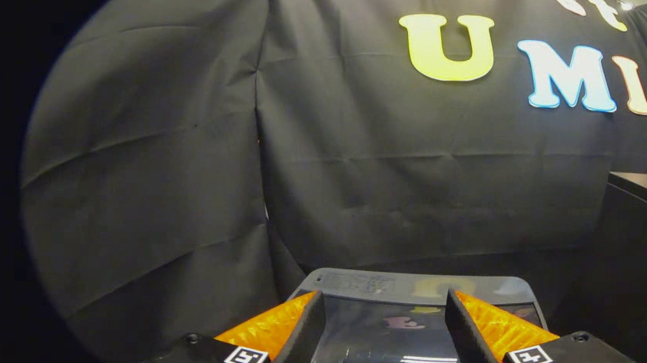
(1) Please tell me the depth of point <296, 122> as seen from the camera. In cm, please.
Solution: The depth is 76 centimetres.
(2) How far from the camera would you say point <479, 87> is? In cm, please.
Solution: About 63 centimetres from the camera.
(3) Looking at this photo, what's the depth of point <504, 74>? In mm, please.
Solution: I'd estimate 578 millimetres.
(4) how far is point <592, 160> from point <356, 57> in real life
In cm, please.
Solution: roughly 88 centimetres
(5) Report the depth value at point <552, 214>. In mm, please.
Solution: I'd say 565 millimetres.
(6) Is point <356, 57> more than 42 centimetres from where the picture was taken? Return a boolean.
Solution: True
